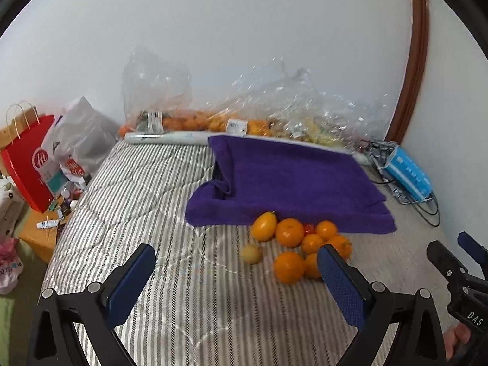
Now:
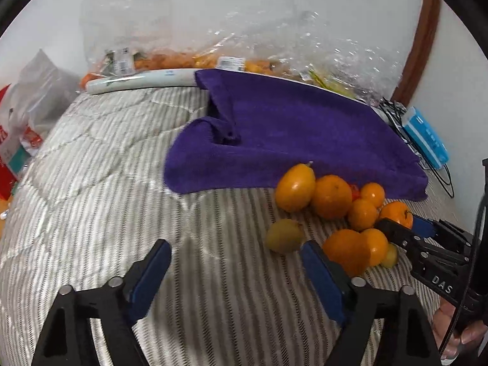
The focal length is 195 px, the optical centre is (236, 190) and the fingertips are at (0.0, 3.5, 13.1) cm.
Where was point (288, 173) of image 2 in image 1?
[259, 217]
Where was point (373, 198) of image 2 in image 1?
[325, 232]
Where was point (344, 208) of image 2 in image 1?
[297, 239]
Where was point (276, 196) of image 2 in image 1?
[252, 230]
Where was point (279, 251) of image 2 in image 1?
[249, 262]
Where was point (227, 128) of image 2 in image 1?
[225, 187]
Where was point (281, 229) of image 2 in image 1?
[247, 251]
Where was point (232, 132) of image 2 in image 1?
[229, 189]
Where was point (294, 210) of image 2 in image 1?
[263, 239]
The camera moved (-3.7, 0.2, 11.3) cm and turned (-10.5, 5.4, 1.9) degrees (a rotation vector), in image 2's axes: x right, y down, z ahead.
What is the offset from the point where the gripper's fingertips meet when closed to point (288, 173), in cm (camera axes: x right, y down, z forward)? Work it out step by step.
In image 1: (259, 217)
Lens distortion: small
Corrected for the turn = (259, 217) rotated by (10.5, -5.4, -1.9) degrees = (241, 181)
Shift in x = 241 - 288 = -47 px
Pixels from centre = 241 - 236 = 5 px
Depth = (focal length · move right - pixels from centre · move ahead) / shift = (195 · (-3.7) - 5 · 11.3) / (-47) = (-721.5 - 56.5) / (-47) = -778 / (-47) = 16.6 cm
Right of the camera = (x - centre x) · depth / focal length = (288 - 236) · 16.6 / 195 = 4.4 cm
Down from the camera = (y - centre y) · depth / focal length = (173 - 190) · 16.6 / 195 = -1.4 cm
Offset = (right, down, depth) - fingertips = (4.4, -1.4, 16.6) - (0.0, 3.5, 13.1) = (4.4, -4.9, 3.5) cm
Between the fingers? no
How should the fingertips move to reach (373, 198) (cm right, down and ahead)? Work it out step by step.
In image 1: (325, 232)
Lens distortion: too large to triangulate
Depth ≈ 16.5 cm
Right of the camera ≈ 14.1 cm
Down from the camera ≈ 0.9 cm
Offset = (right, down, depth) - fingertips = (14.1, 0.9, 16.5) - (0.0, 3.5, 13.1) = (14.1, -2.6, 3.4) cm
Between the fingers? no
